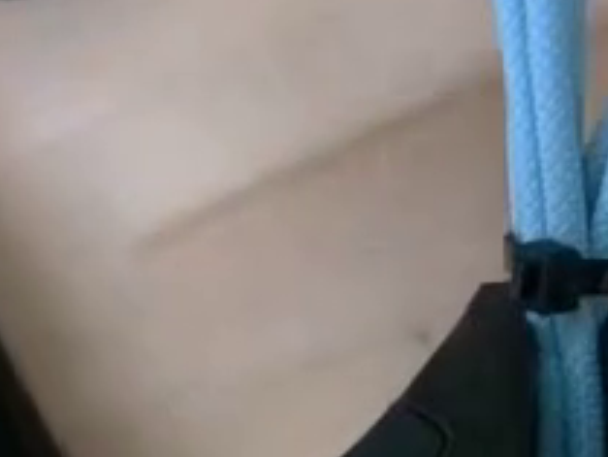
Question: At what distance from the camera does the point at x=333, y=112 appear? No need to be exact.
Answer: approximately 5 in

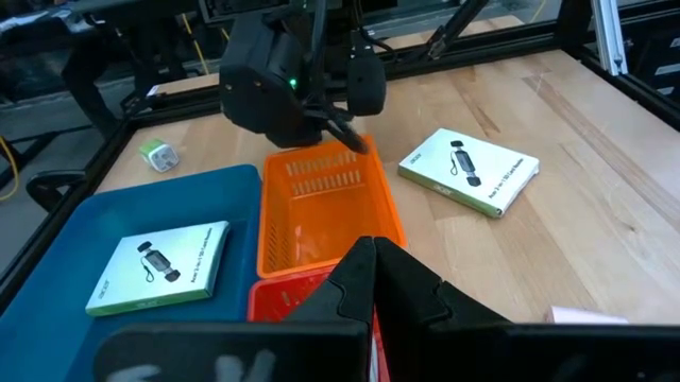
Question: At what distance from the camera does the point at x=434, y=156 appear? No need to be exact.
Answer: approximately 15 in

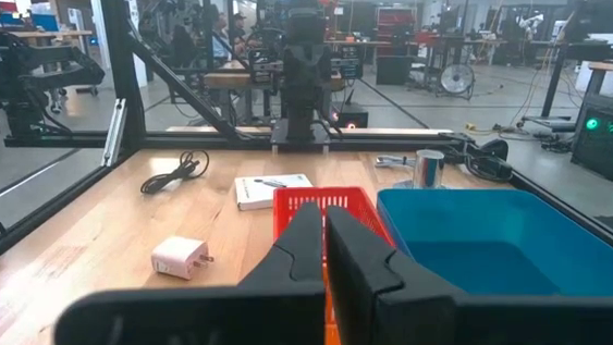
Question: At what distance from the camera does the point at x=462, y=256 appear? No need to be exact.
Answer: approximately 16 in

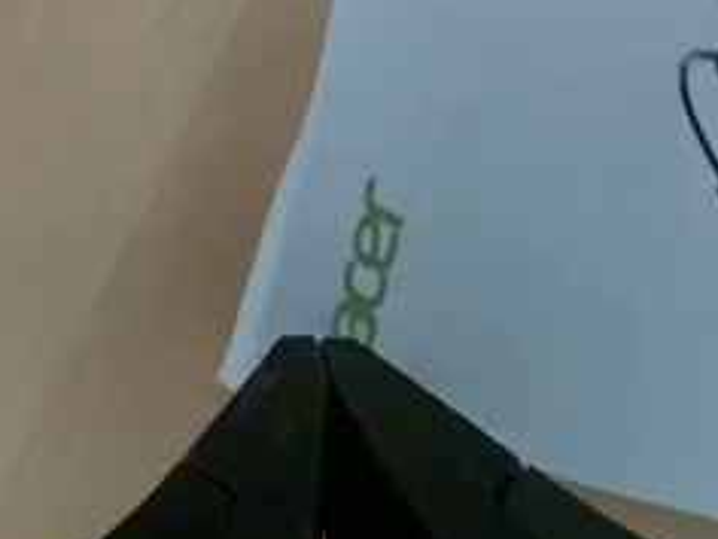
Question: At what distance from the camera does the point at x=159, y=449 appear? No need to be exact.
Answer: approximately 5 in

